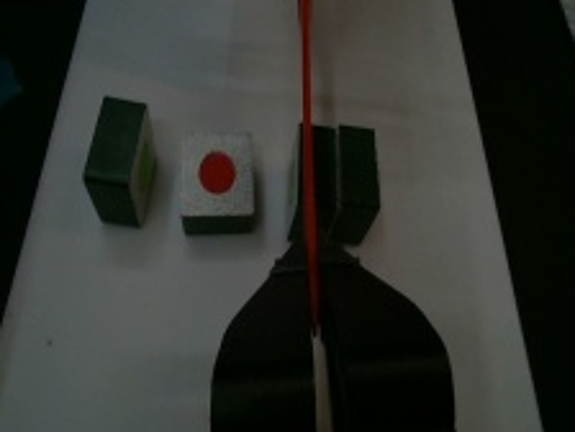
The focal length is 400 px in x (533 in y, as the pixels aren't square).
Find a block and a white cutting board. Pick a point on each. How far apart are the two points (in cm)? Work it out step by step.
Block: at (121, 165), depth ≈ 17.0 cm
White cutting board: at (96, 405), depth ≈ 16.7 cm
Difference in the image plane ≈ 7.7 cm
Depth difference = 17.0 − 16.7 = 0.3 cm
Distance = √(difference in the image plane² + depth difference²) = √(7.7² + 0.3²) = 7.7 cm
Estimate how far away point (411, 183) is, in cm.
23.0
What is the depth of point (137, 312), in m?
0.18
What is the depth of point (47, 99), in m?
0.22
